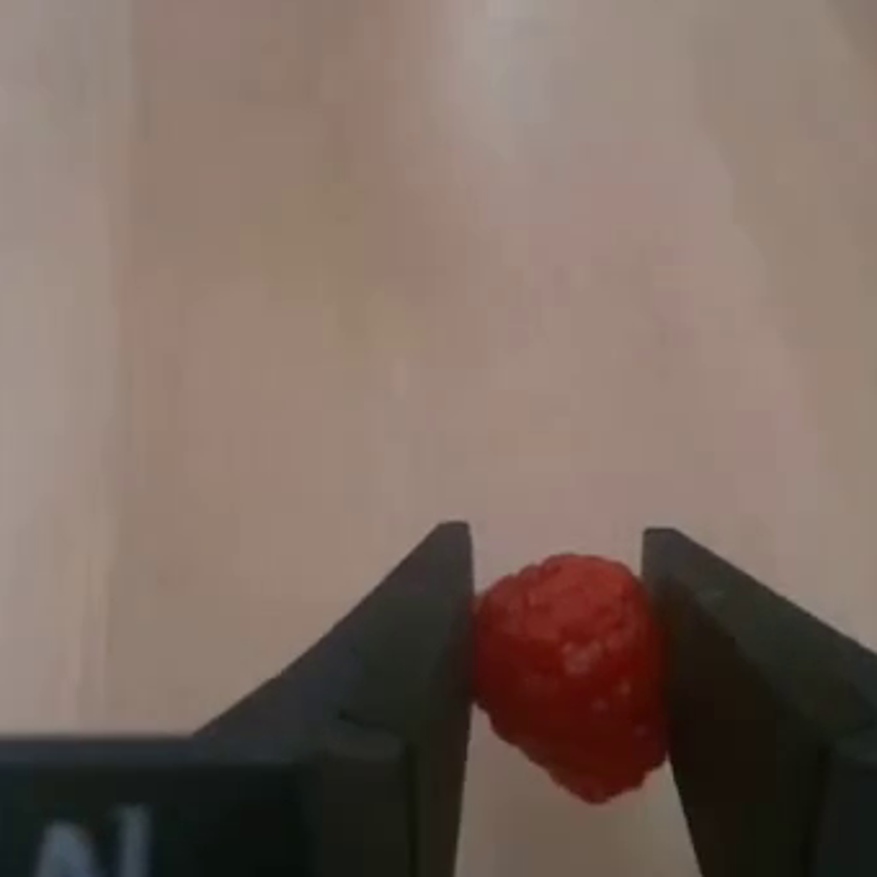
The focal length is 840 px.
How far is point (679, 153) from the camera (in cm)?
20.2
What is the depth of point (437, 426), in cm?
16.9
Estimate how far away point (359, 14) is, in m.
0.23
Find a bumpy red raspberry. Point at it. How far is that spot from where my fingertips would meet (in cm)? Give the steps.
Where the fingertips would meet: pixel (565, 577), depth ~ 10.9 cm
Bumpy red raspberry: pixel (563, 671), depth ~ 9.4 cm
Ahead = object depth - fingertip depth = 9.4 - 10.9 = -1.5 cm
Right of the fingertips ~ -0.2 cm
Down from the fingertips ~ 0.8 cm
Distance = sqrt(ahead**2 + right**2 + down**2) = sqrt((-1.5)**2 + (-0.2)**2 + 0.8**2) = 1.7 cm
